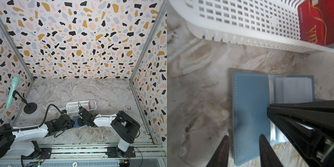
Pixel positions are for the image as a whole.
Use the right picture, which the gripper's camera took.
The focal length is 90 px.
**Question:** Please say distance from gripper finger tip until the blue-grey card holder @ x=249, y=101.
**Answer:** I'd put it at 0.044 m.

